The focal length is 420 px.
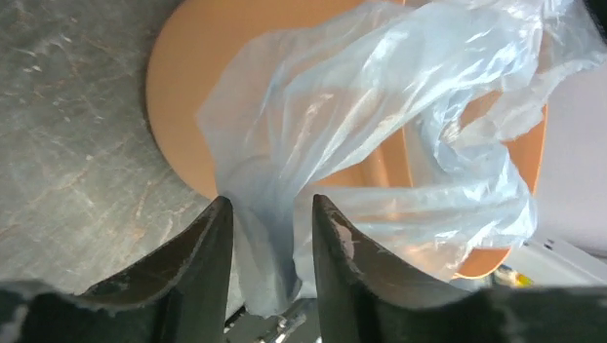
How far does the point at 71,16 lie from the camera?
0.296 m

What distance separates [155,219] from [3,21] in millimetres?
189

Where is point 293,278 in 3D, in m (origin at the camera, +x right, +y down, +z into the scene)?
(-0.004, 0.038, 0.153)

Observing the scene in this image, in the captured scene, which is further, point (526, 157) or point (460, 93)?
point (526, 157)

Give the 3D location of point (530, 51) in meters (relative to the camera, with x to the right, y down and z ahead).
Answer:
(0.118, -0.063, 0.224)

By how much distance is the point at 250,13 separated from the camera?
237mm

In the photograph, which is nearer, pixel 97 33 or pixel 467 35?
pixel 467 35

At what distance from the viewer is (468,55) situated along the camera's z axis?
0.185 m

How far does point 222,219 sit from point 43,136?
0.791 feet

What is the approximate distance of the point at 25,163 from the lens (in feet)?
0.931

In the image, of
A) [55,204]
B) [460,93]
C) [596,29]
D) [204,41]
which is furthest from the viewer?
[596,29]

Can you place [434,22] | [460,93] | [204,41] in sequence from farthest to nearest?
[204,41], [460,93], [434,22]

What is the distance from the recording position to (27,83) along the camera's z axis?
27.9 centimetres

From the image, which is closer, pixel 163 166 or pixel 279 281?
pixel 279 281

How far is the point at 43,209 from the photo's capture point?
0.970 ft

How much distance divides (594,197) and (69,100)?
83.2 centimetres

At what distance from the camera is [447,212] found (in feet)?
0.681

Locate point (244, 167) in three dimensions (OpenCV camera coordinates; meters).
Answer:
(-0.022, -0.002, 0.157)

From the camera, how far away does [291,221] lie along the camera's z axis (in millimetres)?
151

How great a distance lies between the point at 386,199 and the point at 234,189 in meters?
0.071

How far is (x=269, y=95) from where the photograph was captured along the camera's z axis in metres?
0.157

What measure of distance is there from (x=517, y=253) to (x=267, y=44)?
0.485 metres

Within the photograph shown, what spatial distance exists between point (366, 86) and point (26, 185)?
258 millimetres
